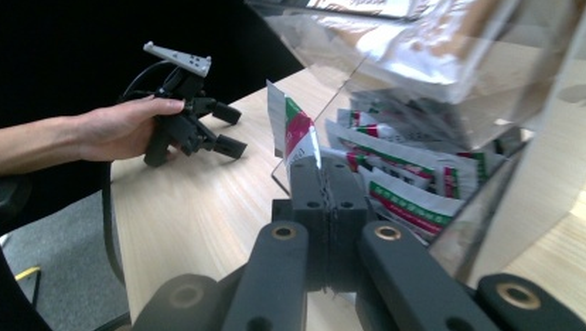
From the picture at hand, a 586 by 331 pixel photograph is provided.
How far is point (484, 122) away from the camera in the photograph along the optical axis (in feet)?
0.429

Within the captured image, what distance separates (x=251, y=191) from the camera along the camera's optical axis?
0.356m

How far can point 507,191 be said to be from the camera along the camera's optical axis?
0.536 ft

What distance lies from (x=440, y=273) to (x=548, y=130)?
0.142 m

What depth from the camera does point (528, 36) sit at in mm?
117

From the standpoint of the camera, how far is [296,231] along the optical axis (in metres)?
0.071

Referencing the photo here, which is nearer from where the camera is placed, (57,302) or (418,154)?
(418,154)

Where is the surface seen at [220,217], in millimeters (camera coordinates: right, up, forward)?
(-79, -56, 334)

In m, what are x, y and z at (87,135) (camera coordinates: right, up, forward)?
(-0.238, 0.035, 0.350)

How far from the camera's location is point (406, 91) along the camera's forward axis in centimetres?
13.4

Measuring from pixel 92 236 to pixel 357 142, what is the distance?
1.569 meters

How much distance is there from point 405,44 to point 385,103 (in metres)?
0.062

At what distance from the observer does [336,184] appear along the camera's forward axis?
0.092 meters

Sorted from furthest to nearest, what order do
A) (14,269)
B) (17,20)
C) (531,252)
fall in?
(14,269), (17,20), (531,252)

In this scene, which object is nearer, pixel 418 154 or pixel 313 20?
pixel 313 20

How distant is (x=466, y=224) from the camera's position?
0.161 metres

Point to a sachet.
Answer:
(295, 133)

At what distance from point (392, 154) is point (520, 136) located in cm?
6.1
